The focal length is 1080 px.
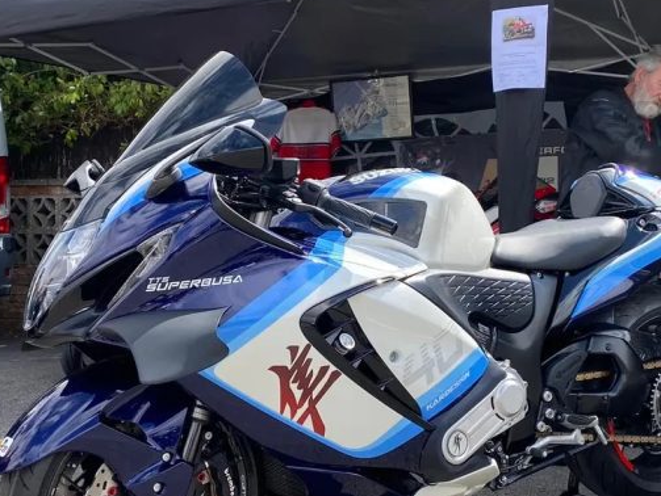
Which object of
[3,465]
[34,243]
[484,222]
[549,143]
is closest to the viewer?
[3,465]

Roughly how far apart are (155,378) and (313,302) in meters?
0.43

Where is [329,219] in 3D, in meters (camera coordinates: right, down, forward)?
(0.00, -0.07, 2.70)

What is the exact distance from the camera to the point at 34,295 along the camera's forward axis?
259 centimetres

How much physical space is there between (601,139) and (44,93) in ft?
20.3

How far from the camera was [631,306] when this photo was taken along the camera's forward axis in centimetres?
355

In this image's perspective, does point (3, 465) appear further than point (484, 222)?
No

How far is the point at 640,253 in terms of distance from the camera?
11.6 ft

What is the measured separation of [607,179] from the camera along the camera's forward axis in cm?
377

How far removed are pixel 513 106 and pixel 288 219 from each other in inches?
79.1

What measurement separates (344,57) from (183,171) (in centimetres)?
567

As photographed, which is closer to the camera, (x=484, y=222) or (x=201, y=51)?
(x=484, y=222)

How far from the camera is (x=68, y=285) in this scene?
8.21ft

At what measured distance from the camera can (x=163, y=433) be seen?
8.23 ft

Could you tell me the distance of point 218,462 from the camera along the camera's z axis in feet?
8.70

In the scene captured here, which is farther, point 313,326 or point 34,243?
point 34,243

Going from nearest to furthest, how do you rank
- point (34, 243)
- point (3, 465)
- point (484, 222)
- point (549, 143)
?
point (3, 465), point (484, 222), point (549, 143), point (34, 243)

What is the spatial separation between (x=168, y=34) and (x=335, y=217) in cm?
500

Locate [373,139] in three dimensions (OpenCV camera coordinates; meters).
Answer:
(0.32, -0.80, 8.10)

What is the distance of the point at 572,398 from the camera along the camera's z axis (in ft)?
10.8

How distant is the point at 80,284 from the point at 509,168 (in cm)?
242

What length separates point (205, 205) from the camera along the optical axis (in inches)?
102

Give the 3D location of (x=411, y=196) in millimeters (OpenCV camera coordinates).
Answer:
(224, -141, 2972)
